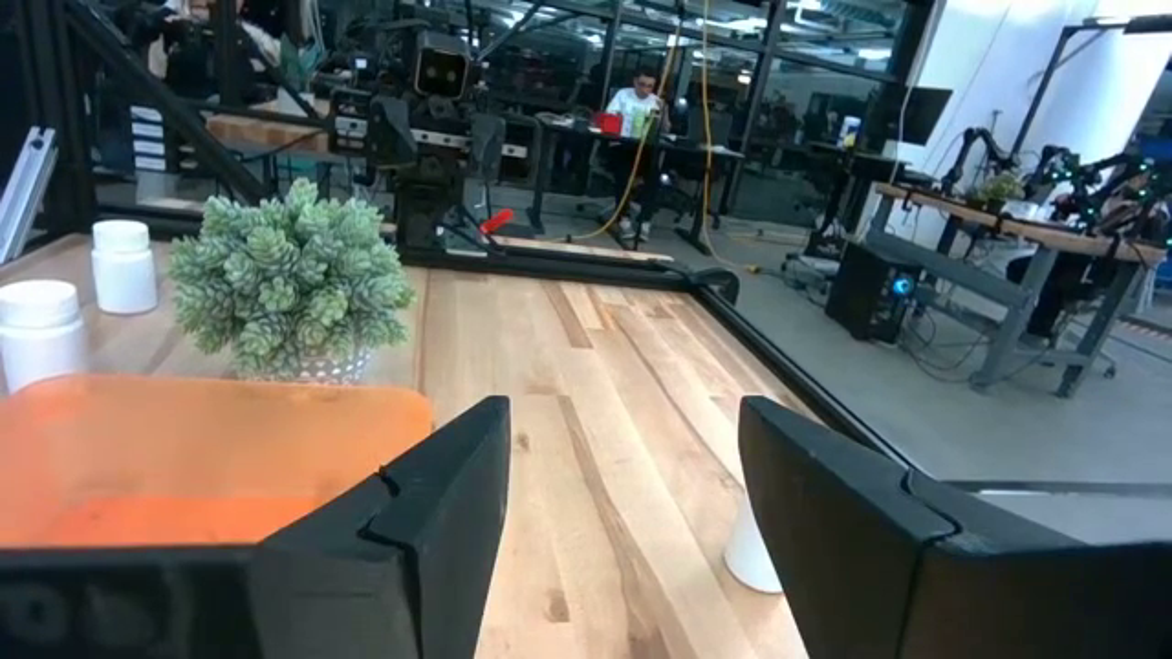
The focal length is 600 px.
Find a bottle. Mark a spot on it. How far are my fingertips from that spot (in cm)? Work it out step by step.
Where the fingertips would meet: at (639, 431), depth ≈ 10.9 cm
Bottle: at (123, 259), depth ≈ 48.2 cm
Ahead = object depth − fingertip depth = 48.2 − 10.9 = 37.3 cm
Right of the fingertips ≈ -38.4 cm
Down from the fingertips ≈ -7.6 cm
Straight-line distance = √(ahead² + right² + down²) = √(37.3² + (-38.4)² + (-7.6)²) = 54.1 cm
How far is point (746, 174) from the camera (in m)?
4.531
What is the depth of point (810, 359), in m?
3.095
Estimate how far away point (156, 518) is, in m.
0.300
